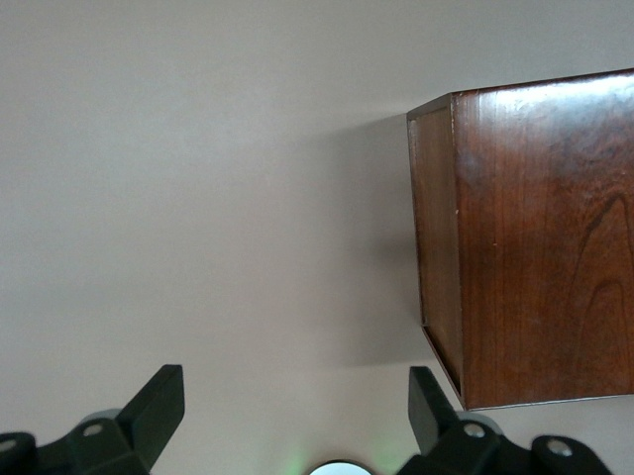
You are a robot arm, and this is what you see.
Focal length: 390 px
Input: What is the forward (approach-axis) distance from the jaw tips to the block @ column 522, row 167? Answer in inches. Number only.
Output: 8.6
Input: camera image wise should i go up or down to be aiming at the block
Output: up
Input: How far sideways must you move the gripper to be aligned with the block? Answer in inches.
Output: 8.1 to the right
